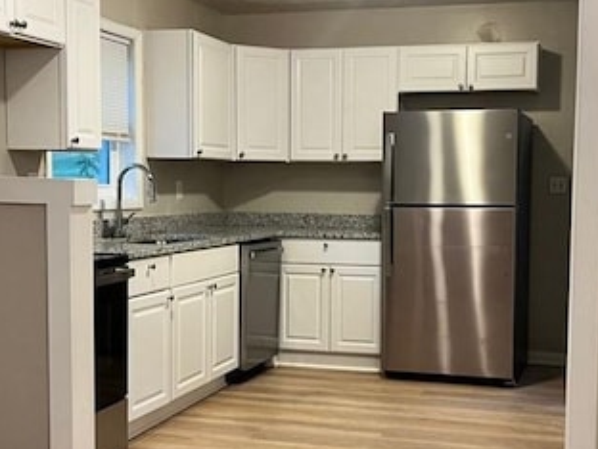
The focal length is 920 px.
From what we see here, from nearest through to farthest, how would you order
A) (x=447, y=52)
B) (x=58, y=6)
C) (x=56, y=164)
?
(x=58, y=6)
(x=56, y=164)
(x=447, y=52)

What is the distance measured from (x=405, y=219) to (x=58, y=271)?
270 cm

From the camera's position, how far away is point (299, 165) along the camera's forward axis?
21.3 feet

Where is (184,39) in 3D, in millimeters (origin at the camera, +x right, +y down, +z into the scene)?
(-661, -1079, 5512)

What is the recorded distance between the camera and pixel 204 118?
5.65m

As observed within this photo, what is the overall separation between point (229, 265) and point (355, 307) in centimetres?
97

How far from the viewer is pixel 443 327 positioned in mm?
5374

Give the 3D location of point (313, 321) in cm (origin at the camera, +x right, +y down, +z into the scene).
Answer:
(9, 62, 586)

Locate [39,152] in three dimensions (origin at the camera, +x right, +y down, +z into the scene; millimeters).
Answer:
(-1188, -327, 4352)

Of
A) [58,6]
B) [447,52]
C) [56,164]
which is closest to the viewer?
[58,6]

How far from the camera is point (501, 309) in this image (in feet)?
17.2

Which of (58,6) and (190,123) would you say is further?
(190,123)

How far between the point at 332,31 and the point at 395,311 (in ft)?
6.72

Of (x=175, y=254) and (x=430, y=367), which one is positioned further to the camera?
(x=430, y=367)

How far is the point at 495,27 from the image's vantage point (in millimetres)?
6005

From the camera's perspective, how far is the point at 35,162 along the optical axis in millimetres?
4368

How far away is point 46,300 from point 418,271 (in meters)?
2.74

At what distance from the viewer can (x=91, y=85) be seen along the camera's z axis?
14.2 ft

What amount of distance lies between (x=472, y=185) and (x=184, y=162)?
1.90 m

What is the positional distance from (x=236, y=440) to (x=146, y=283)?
83cm

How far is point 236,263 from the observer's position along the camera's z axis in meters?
5.31

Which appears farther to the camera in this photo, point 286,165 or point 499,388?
point 286,165

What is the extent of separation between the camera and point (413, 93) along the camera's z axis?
5.92m
